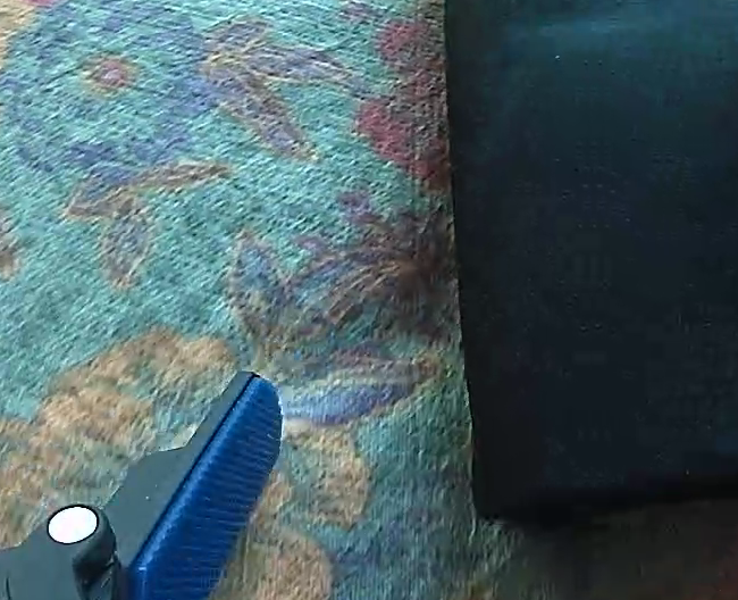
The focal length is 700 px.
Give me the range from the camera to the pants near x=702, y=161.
143 millimeters.
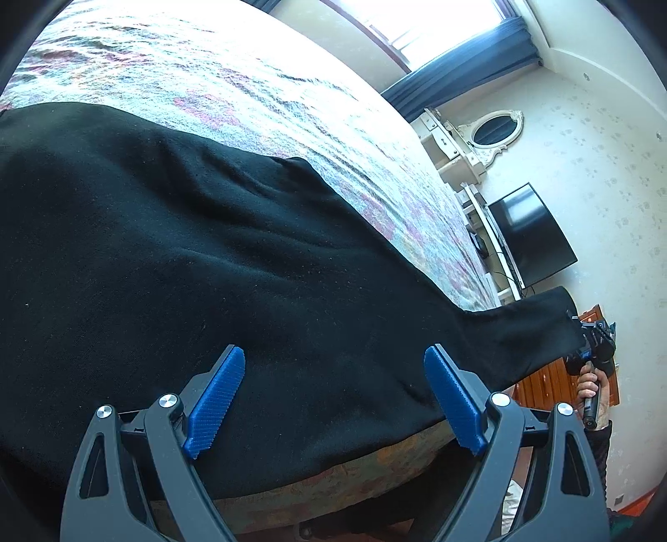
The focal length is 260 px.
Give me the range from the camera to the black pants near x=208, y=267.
128 millimeters.
